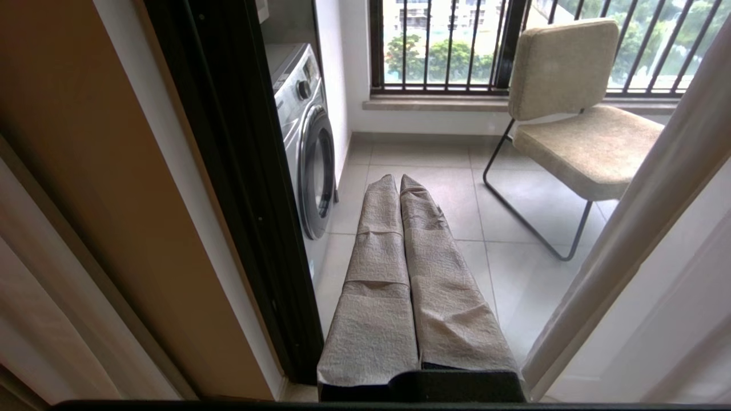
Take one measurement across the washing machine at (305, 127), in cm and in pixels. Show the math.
True span ≈ 80.7 cm
Opposite edges: (289, 44), (328, 240)
Apparent span = sqrt((328 - 289)^2 + (240 - 44)^2) = 200 px
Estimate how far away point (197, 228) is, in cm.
63.4
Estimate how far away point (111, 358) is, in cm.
73.4
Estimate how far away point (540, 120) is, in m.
1.690
